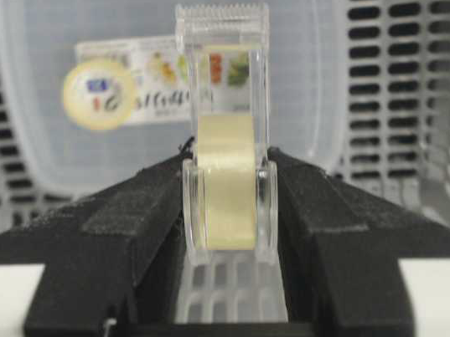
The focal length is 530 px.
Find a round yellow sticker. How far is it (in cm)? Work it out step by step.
Position in the image: (99, 88)
Edges: (62, 94), (135, 94)
Apparent span = 135 - 62 = 73 px
Real span: about 4.2 cm
Distance = focal length * real span / apparent span = 530 * 4.2 / 73 = 30.5 cm
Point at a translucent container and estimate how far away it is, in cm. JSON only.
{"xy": [56, 1], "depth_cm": 31.6}
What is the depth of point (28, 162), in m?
0.34
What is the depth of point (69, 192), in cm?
35.6
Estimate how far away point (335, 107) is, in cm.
33.9
